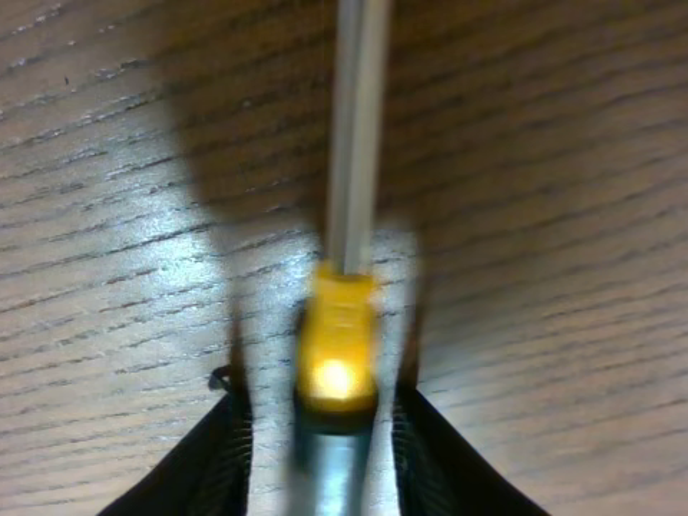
[request] Estimate the real-world distance between the screwdriver @ (351, 144) and pixel (59, 349). Give it in cm. Digits only.
[reply] 6.7
[request] At what distance from the camera does the screwdriver @ (351, 144) appear? Give it in cm. Digits only.
[reply] 6.4
[request] Checking: how far is pixel (82, 356) from my camera right now? Give it in cm. Digits only.
[reply] 8.6
[request] Give me the depth of pixel (59, 349). Give it in cm. Digits only.
[reply] 8.5
[request] distance from camera to pixel (467, 30)? Give it in cm. Digits only.
[reply] 5.7
[request] Between pixel (394, 159) and pixel (42, 142), how far is it? Give it in cm. Digits only.
[reply] 5.0
[request] Say the depth of pixel (42, 142). Give it in cm. Digits only.
[reply] 6.3
